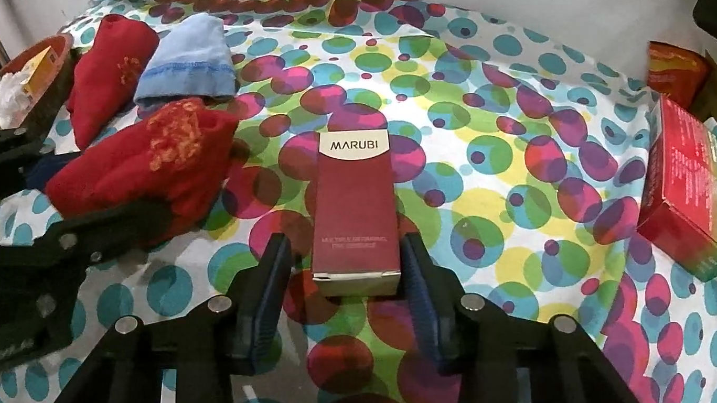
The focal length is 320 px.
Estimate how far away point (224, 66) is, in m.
0.19
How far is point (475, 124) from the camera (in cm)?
16.6
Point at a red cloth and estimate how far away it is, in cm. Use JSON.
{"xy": [171, 157], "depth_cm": 10.9}
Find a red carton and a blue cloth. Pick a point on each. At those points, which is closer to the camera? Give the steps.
Red carton: pixel (355, 224), depth ≈ 10.6 cm
Blue cloth: pixel (192, 60), depth ≈ 17.9 cm
Comparison: 10.6 < 17.9
Closer to the camera: red carton
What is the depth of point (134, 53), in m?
0.19
